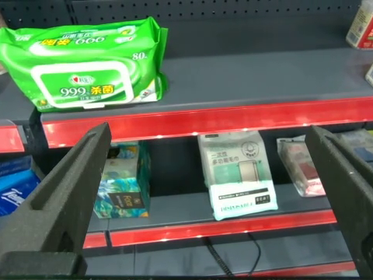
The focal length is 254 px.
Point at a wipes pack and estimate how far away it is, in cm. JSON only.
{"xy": [79, 64], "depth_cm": 30.6}
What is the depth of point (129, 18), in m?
0.556
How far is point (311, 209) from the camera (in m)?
0.704
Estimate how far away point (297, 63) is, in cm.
44.6
